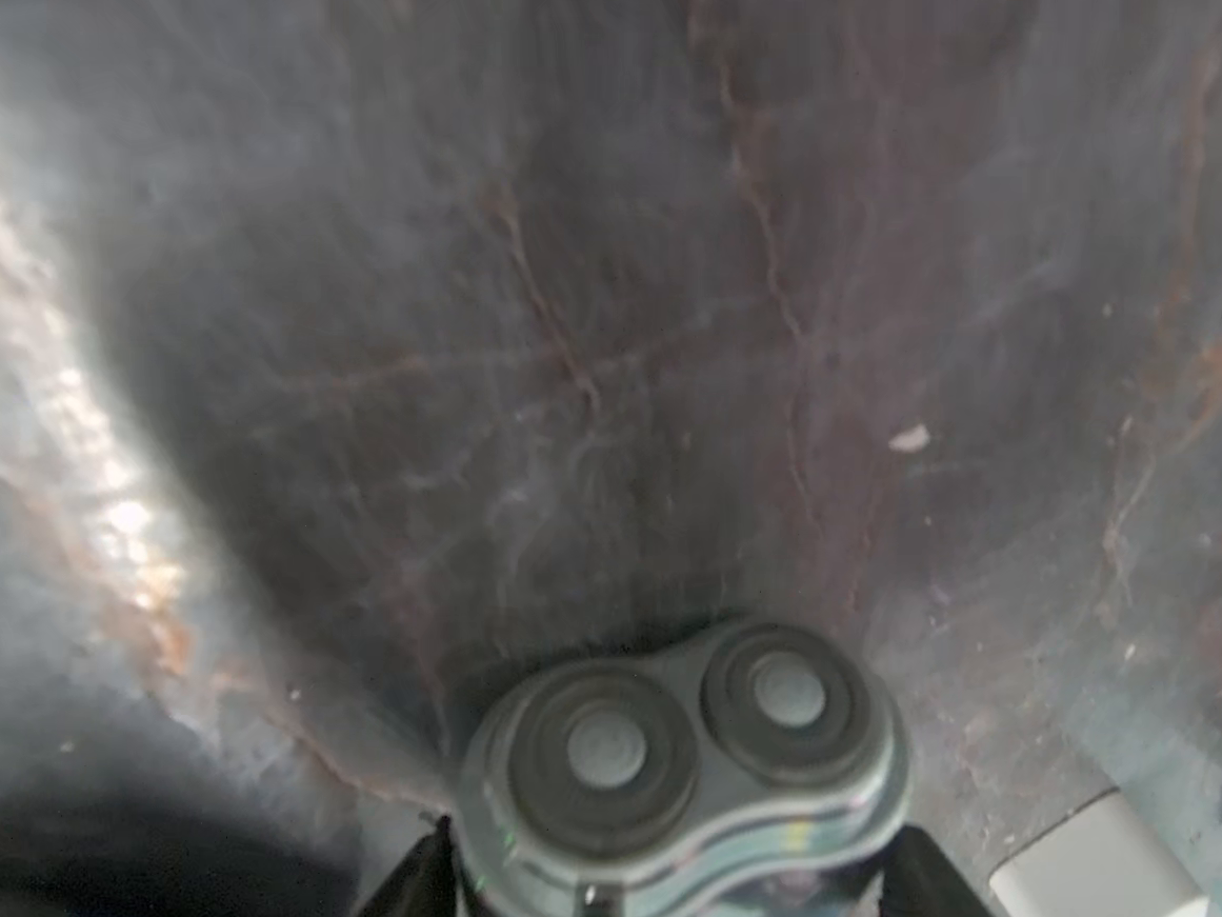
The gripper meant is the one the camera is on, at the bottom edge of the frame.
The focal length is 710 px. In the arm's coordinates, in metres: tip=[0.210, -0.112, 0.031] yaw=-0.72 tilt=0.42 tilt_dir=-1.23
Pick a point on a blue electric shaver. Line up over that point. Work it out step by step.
Blue electric shaver: at (682, 741)
Where the gripper would land: (662, 876)
Error right in the image ≈ 0.002 m
Error up in the image ≈ 0.028 m
Image right, in the arm's axes = (cos(yaw), sin(yaw)) = (cos(-0.72), sin(-0.72)) = (0.752, -0.659)
Image up, in the arm's axes = (-sin(yaw), cos(yaw)) = (0.659, 0.752)
Move = error right * image right + error up * image up = 0.002 * (0.752, -0.659) + 0.028 * (0.659, 0.752) = (0.020, 0.020) m
Target = tip + move = (0.210, -0.112) + (0.020, 0.020) = (0.230, -0.092) m
Distance to move = sqrt(0.020^2 + 0.020^2) = 0.028 m
Lined up to begin with (within 0.02 m)? 0.028 >= 0.02, so no
